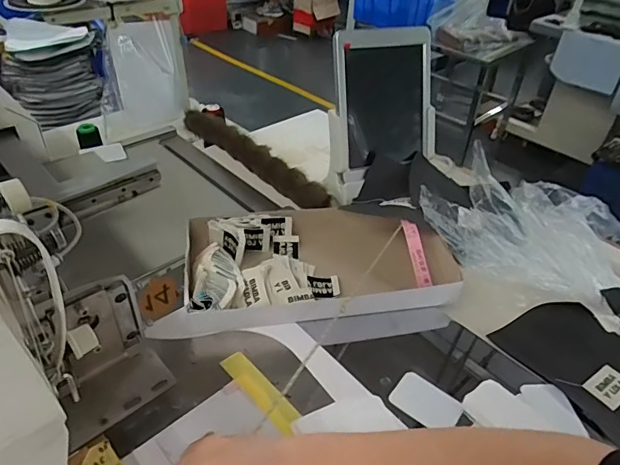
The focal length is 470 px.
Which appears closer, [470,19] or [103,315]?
[103,315]

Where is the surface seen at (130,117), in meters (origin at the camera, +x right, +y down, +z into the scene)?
(-0.370, -0.237, 0.962)

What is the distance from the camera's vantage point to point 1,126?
0.675 metres

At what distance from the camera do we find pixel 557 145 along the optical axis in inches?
91.27

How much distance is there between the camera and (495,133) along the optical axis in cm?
248.5

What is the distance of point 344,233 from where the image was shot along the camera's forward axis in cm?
60.8

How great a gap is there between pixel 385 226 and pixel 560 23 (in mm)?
1721

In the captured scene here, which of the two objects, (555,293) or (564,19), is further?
(564,19)

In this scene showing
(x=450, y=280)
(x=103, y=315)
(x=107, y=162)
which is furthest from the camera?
(x=107, y=162)

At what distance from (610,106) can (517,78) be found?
1.869 feet

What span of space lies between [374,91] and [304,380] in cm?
41.8

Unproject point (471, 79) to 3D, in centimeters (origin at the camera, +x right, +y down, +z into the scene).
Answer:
(86.6, -82.0, 251.4)

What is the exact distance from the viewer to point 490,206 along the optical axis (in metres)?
0.626

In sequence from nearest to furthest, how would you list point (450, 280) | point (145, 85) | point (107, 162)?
1. point (450, 280)
2. point (107, 162)
3. point (145, 85)

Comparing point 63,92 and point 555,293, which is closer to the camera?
point 555,293

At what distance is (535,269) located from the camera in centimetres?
53.8

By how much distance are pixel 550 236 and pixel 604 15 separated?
5.429 feet

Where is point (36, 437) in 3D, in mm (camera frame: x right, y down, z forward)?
(-135, 101, 231)

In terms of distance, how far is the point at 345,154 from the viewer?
659 mm

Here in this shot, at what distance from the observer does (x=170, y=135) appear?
0.834 meters

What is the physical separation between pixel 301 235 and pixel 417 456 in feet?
1.079

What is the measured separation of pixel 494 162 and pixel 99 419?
2409 millimetres

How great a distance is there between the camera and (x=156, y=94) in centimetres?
96.8
